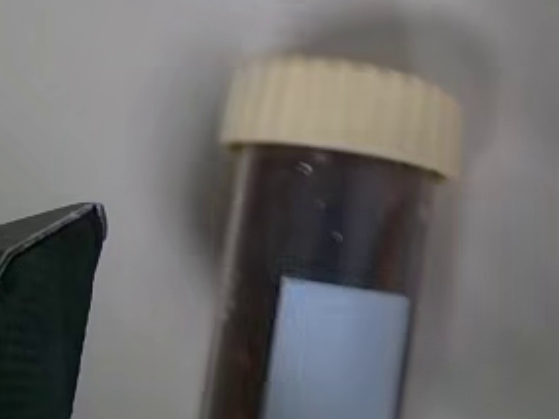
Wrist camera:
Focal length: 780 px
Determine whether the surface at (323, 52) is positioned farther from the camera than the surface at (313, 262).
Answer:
Yes.
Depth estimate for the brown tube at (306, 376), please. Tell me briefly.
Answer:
Around 10 cm.
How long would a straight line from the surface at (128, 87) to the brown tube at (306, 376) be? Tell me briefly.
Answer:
About 6 cm, straight-line.
